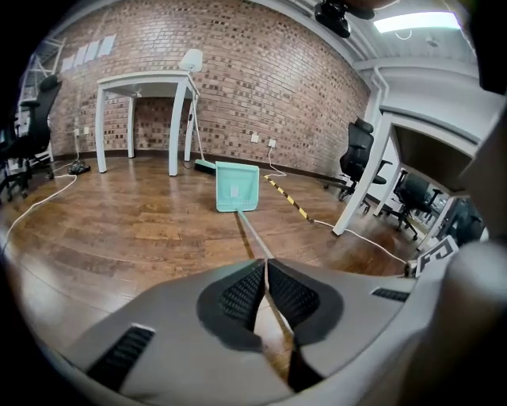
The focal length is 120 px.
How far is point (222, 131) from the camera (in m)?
1.212
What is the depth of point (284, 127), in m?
1.423
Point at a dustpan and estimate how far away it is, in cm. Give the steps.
Pixel: (235, 187)
Opposite edges: (215, 186), (258, 186)
Size in the image = 258 - 215 = 43 px
Real size ≈ 22.9 cm
Depth = focal length · real size / size in the image = 120 · 22.9 / 43 = 63.9 cm
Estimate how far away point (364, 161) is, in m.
1.290
